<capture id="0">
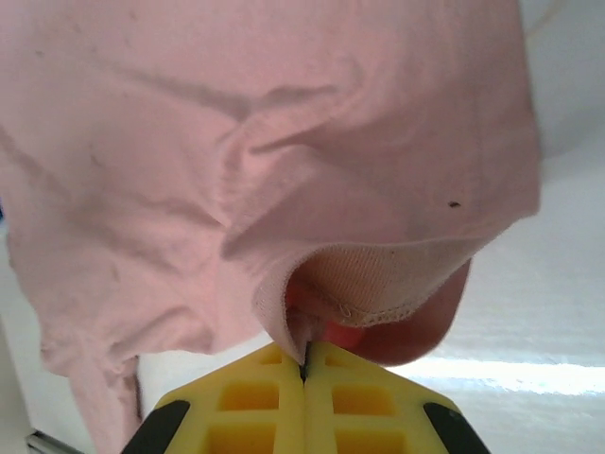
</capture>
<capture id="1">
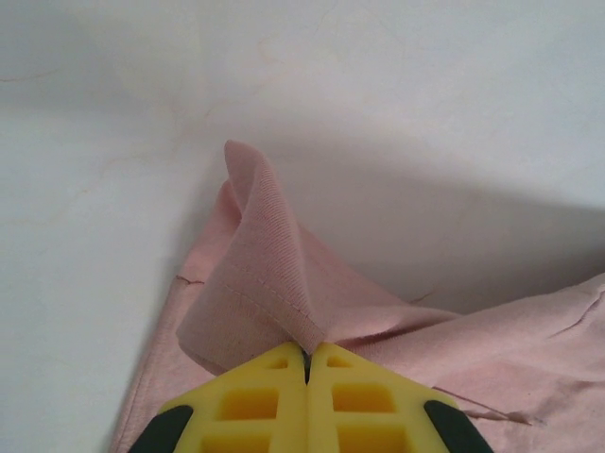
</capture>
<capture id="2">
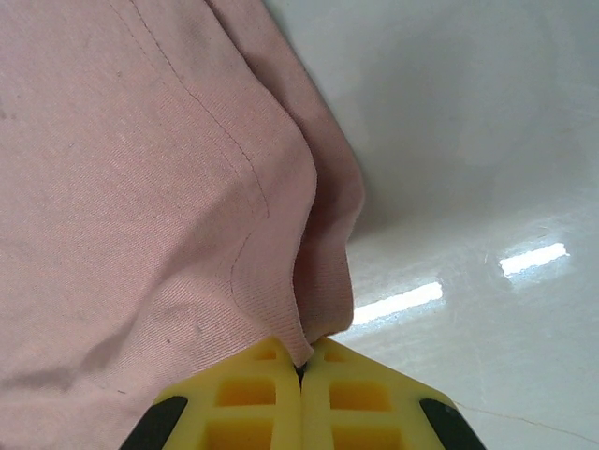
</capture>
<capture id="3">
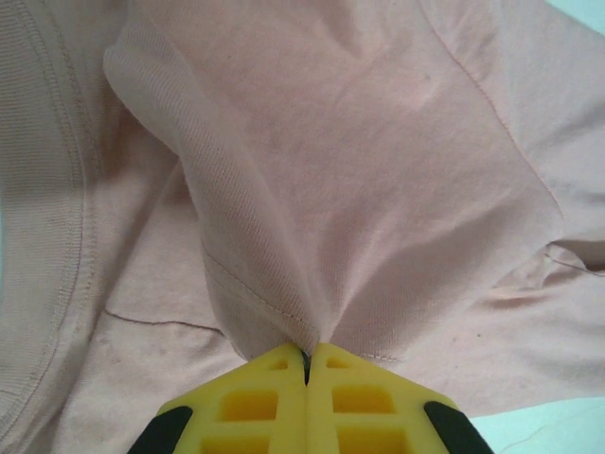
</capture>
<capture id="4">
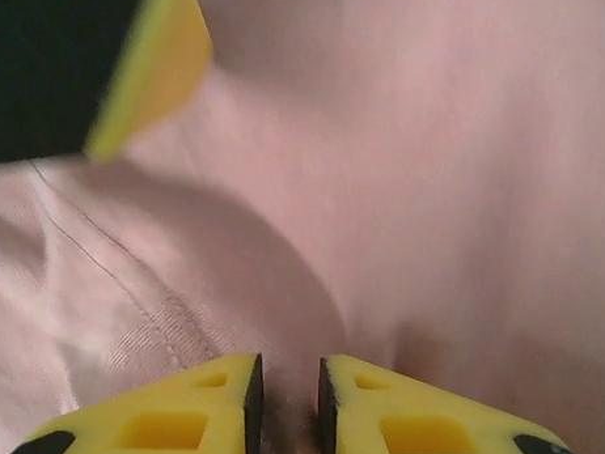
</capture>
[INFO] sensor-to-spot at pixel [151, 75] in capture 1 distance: 7.6 in
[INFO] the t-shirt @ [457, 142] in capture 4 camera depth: 4.8 in
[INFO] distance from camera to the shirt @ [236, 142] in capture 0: 8.9 in
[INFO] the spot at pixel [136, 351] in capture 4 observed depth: 5.3 in
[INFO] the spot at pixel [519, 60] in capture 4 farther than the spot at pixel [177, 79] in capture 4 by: 1.3 in
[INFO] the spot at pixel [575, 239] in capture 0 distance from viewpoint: 5.3 in
